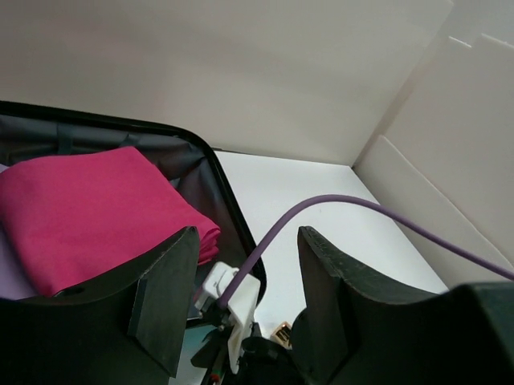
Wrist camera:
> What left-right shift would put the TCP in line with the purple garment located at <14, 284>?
0.274 m left
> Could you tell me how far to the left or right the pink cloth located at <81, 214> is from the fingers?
0.242 m left
